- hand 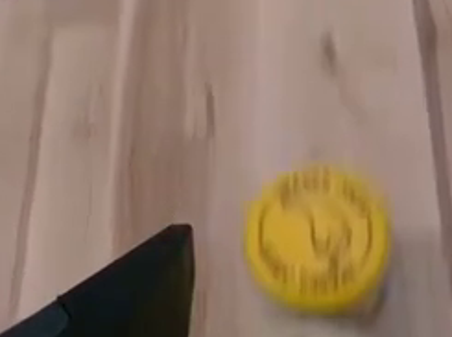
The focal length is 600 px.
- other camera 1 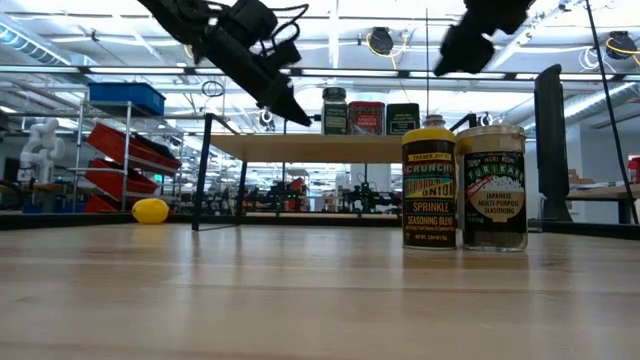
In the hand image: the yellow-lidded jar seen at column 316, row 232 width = 2 inches.
